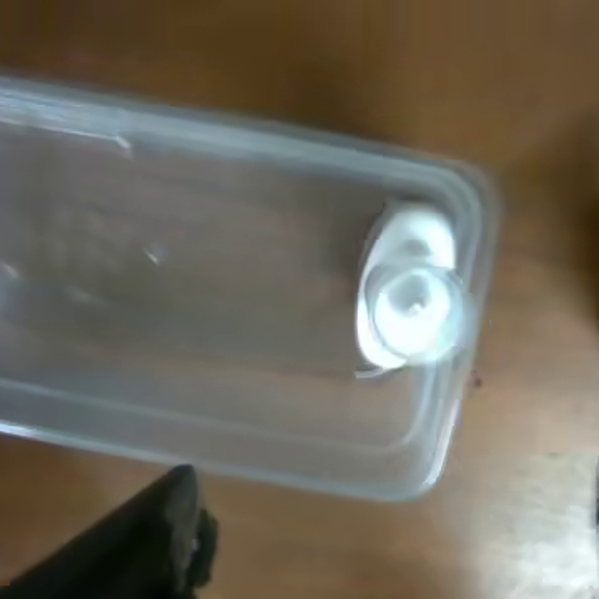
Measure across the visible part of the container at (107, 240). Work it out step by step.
Physical size ≈ 20.4 cm
Edges: (118, 452), (180, 110)
Apparent size = √((180 − 118)² + (452 − 110)²) = 348 px
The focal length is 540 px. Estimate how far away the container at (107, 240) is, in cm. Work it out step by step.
Distance from the camera = focal length × physical size ÷ apparent size = 540 × 20.4 ÷ 348 = 31.7 cm
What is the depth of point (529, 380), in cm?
30.9
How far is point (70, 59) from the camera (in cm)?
28.9
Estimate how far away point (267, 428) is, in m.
0.320
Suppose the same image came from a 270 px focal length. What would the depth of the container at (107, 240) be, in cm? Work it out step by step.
Distance from the camera = focal length × physical size ÷ apparent size = 270 × 20.4 ÷ 348 = 15.8 cm
